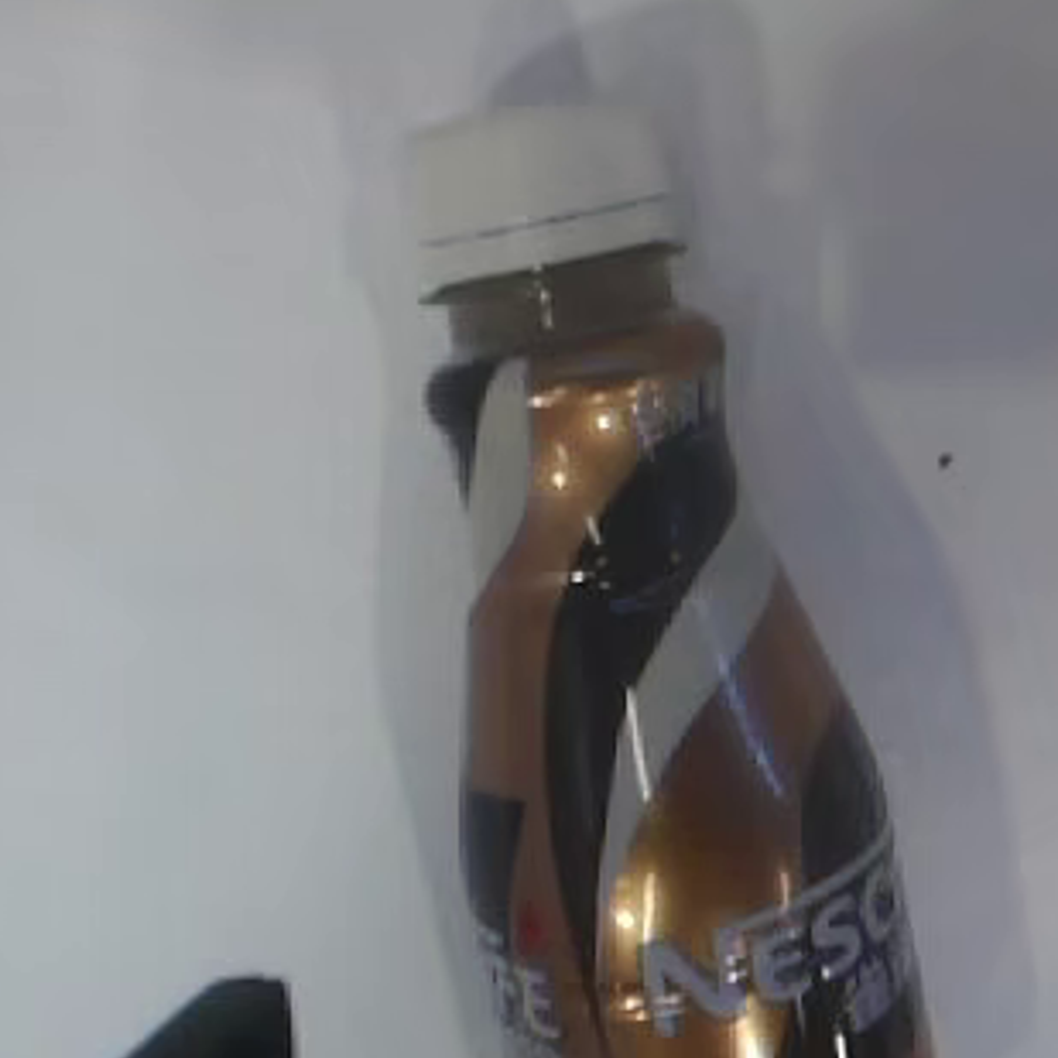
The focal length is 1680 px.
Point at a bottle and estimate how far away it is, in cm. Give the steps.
Location: (679, 861)
Edges: (466, 786), (850, 712)
Size in the image = sqrt((850 - 466)**2 + (786 - 712)**2) = 391 px
Actual size ~ 4.9 cm
Distance = focal length * actual size / size in the image = 1680 * 4.9 / 391 = 21.1 cm
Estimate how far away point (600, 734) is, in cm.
19.8
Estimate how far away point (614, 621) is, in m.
0.20
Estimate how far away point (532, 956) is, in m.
0.21
